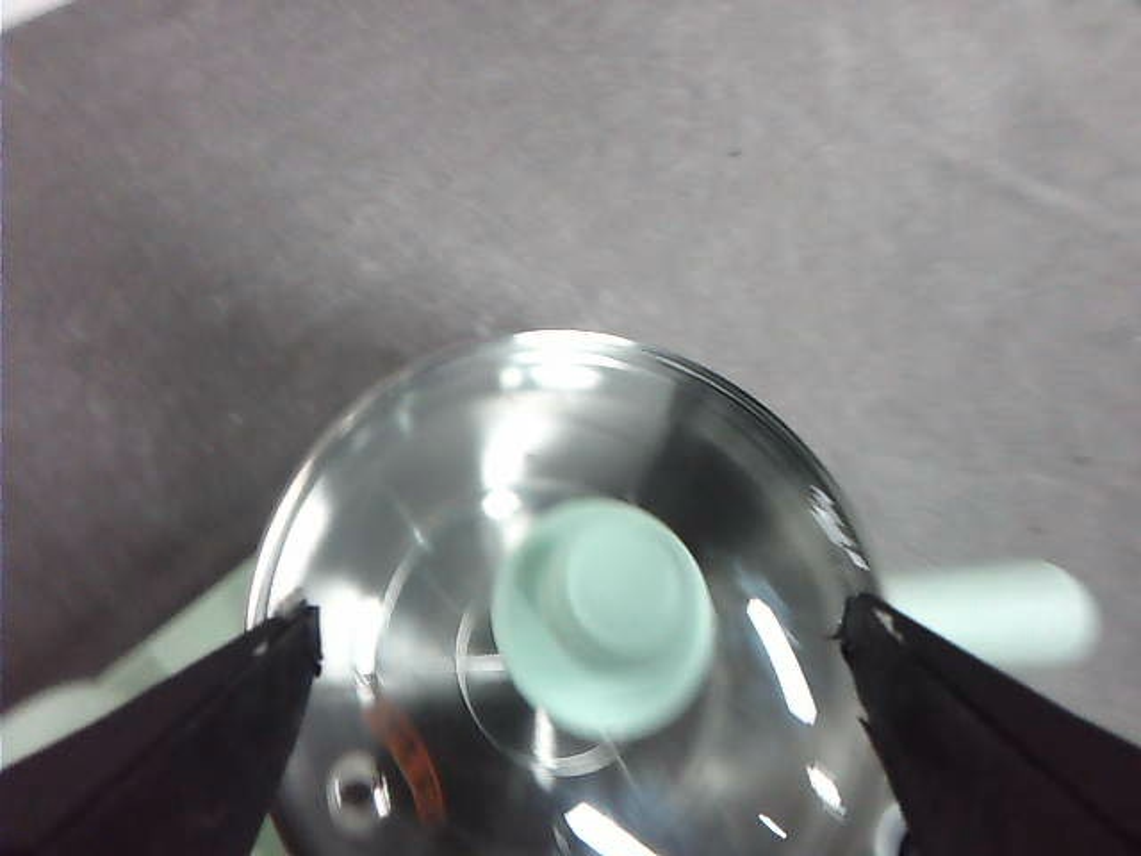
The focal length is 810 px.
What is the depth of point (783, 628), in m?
0.215
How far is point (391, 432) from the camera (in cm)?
20.8
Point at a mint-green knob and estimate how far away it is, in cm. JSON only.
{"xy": [599, 605], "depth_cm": 16.2}
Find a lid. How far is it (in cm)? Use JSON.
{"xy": [580, 566], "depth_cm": 16.2}
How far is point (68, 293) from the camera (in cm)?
36.1
